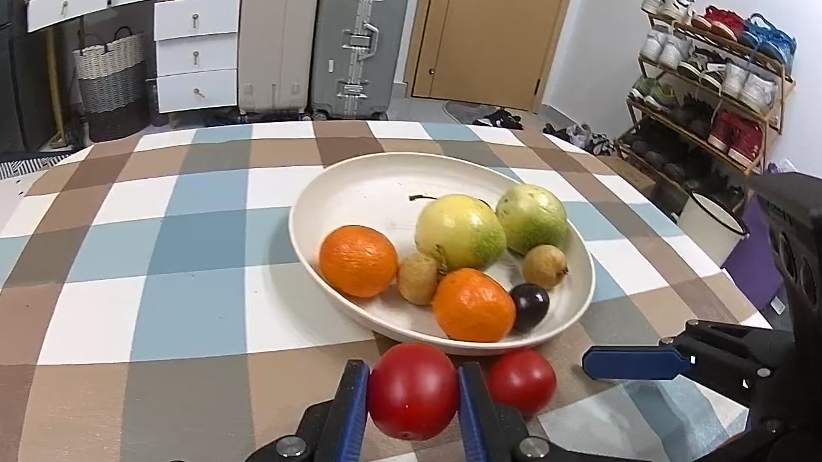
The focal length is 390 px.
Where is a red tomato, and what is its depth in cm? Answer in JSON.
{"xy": [414, 382], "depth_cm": 11.0}
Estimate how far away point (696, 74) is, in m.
1.03
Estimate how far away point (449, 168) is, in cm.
31.9
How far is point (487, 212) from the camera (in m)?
0.22
